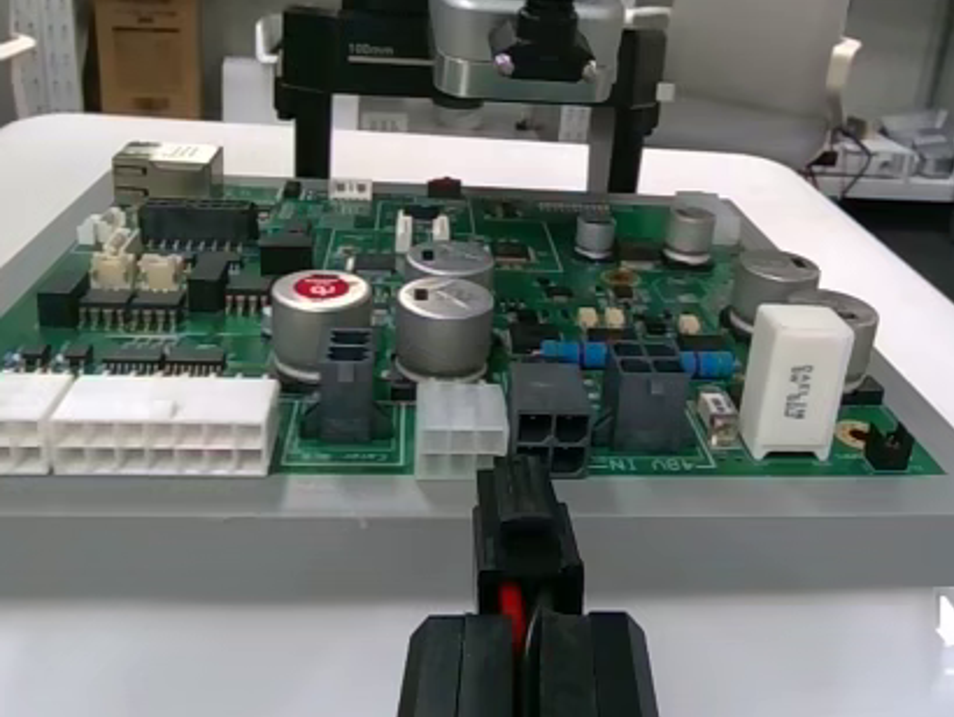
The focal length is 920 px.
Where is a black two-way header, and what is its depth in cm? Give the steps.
Location: (554, 415)
Edges: (510, 419), (589, 419)
Apparent size = 589 - 510 = 79 px
True size ≈ 1.3 cm
Depth = focal length * true size / apparent size = 920 * 1.3 / 79 = 15.1 cm
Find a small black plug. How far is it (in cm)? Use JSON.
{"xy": [524, 545], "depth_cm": 11.1}
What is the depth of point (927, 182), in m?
2.893
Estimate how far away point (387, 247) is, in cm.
23.1
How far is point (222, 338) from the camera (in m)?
0.184
